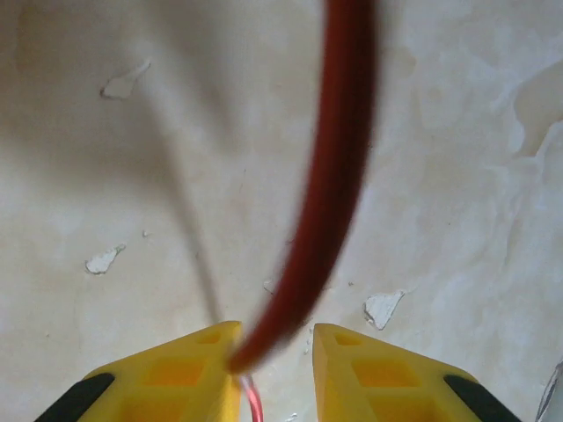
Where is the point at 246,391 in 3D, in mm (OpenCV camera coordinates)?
(-10, 60, 116)

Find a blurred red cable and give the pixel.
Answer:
(330, 176)

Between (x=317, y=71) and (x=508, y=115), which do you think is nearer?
(x=317, y=71)

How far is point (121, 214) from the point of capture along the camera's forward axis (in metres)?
0.102

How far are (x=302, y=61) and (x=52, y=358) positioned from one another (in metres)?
0.120

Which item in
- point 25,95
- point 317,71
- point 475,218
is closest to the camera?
point 25,95

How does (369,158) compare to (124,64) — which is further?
(369,158)

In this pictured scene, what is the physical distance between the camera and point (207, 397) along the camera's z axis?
0.192ft

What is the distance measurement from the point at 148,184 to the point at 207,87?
3.5 centimetres

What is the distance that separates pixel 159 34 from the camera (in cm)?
10.3

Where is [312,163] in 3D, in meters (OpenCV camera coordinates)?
(0.013, -0.017, 0.118)

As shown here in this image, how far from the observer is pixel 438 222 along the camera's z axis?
13.4cm

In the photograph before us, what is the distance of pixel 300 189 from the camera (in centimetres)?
11.7

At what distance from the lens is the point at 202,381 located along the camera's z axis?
2.49 inches

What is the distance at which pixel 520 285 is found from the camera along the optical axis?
0.484ft

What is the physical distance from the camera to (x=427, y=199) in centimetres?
13.2

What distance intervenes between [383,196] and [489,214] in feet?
0.168

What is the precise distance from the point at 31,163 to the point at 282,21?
8.8cm
